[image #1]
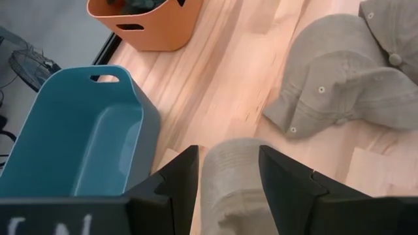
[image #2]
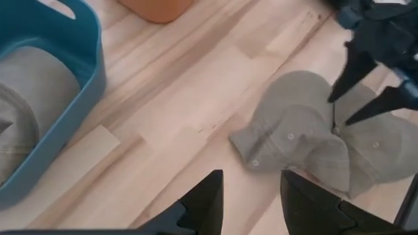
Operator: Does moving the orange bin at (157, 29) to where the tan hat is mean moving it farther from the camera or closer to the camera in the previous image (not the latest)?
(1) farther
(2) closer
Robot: 2
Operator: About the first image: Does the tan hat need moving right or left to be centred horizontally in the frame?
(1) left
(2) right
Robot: 1
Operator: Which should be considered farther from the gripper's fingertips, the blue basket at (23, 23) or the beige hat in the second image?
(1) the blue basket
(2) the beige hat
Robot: 1
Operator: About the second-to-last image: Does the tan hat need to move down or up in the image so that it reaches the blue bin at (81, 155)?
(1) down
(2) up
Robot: 1
